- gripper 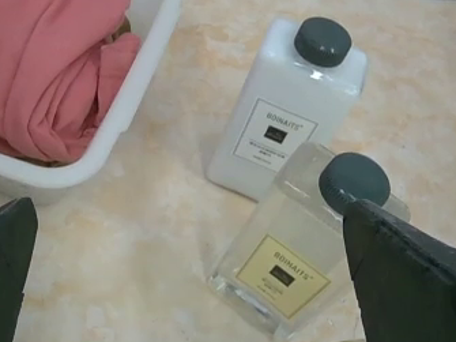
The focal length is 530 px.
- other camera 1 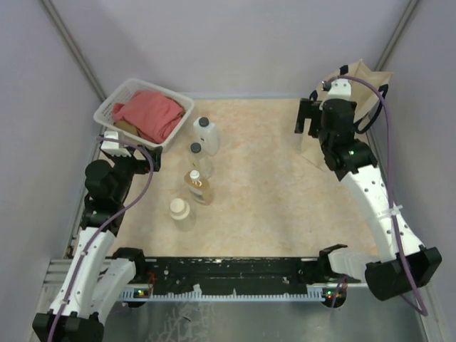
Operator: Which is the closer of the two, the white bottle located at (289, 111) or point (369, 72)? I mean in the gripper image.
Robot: The white bottle located at (289, 111)
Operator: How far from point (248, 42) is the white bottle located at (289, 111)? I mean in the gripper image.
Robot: 0.240 metres
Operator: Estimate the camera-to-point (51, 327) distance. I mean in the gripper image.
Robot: 0.373 metres
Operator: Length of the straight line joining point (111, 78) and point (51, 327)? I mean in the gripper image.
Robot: 0.186 metres
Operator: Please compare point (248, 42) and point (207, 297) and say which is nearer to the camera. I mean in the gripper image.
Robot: Point (207, 297)
